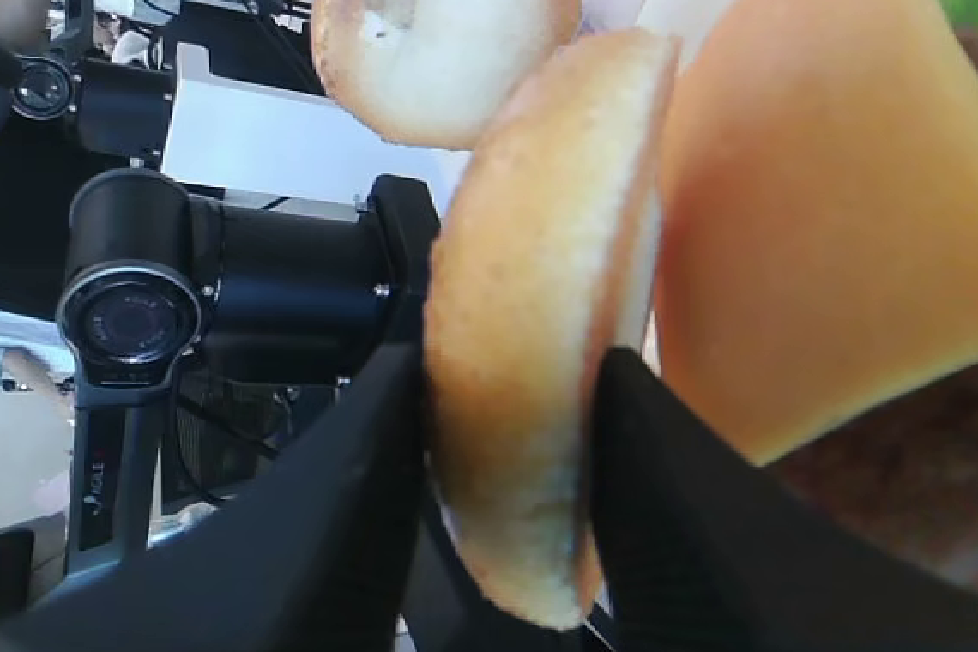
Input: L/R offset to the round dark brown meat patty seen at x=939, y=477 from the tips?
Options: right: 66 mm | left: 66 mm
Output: right: 66 mm
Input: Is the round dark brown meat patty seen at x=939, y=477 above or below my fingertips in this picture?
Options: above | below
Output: below
